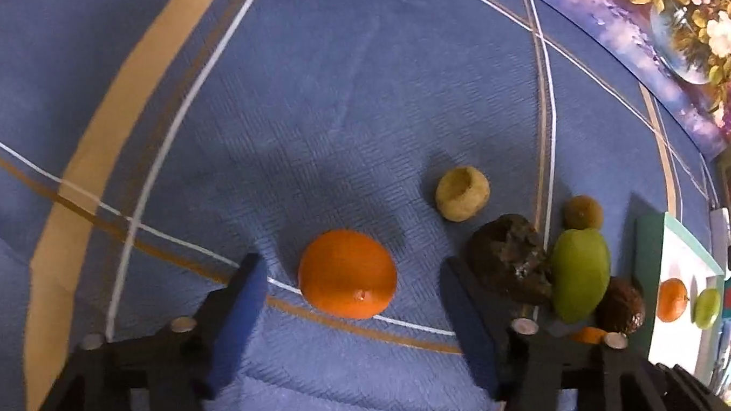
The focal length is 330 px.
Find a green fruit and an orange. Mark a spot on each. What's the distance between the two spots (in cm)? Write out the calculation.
Green fruit: at (580, 260), depth ~ 13.2 cm
Orange: at (346, 275), depth ~ 10.2 cm
Gap across the image ~ 11.7 cm
Depth gap = 13.2 - 10.2 = 3.0 cm
Distance = sqrt(gap across the image**2 + depth gap**2) = sqrt(11.7**2 + 3.0**2) = 12.1 cm
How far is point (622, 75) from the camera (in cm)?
25.5
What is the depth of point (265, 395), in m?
0.105
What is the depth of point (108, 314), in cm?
9.7
